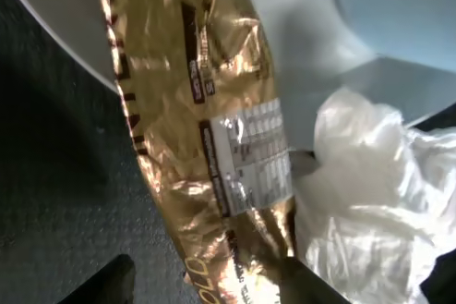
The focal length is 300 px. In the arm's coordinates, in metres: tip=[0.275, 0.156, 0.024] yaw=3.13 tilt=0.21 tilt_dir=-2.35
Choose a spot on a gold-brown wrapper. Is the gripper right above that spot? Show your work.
Gold-brown wrapper: pixel (194, 66)
Going straight down, the gripper lands at: (204, 271)
Gap right in the image ≈ -0.003 m
Gap up in the image ≈ 0.061 m
Image right, in the arm's axes = (cos(yaw), sin(yaw)) = (cos(3.13), sin(3.13)) = (-1.000, 0.012)
Image up, in the arm's axes = (-sin(yaw), cos(yaw)) = (-0.012, -1.000)
Move = gap right · image right + gap up · image up = -0.003 · (-1.000, 0.012) + 0.061 · (-0.012, -1.000) = (0.002, -0.061) m
Target = tip + move = (0.275, 0.156) + (0.002, -0.061) = (0.277, 0.095) m
Length of the move = √(0.002² + (-0.061)²) = 0.061 m
Lined up (within 0.02 m)? 0.061 ≥ 0.02, so no
